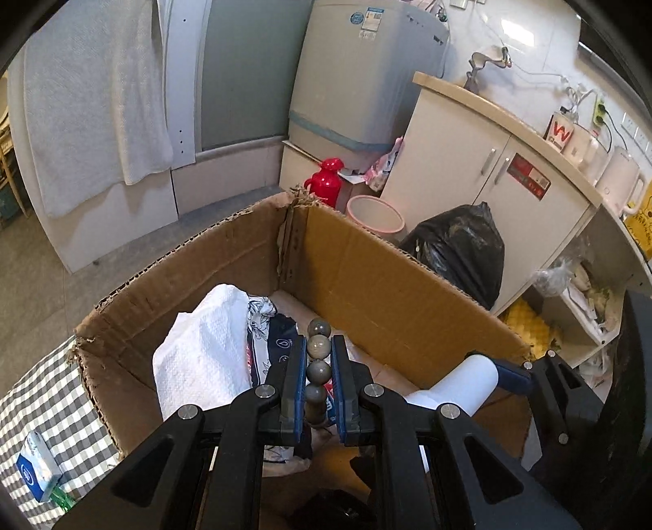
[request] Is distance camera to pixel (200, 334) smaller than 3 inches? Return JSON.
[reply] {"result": false}
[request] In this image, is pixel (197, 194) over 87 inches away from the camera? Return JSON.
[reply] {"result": false}
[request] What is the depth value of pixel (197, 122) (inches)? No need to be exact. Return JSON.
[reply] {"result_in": 31}
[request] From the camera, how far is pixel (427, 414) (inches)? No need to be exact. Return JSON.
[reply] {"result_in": 3}
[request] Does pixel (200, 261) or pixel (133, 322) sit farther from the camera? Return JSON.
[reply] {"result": "pixel (200, 261)"}
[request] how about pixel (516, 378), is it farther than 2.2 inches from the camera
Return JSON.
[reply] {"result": true}
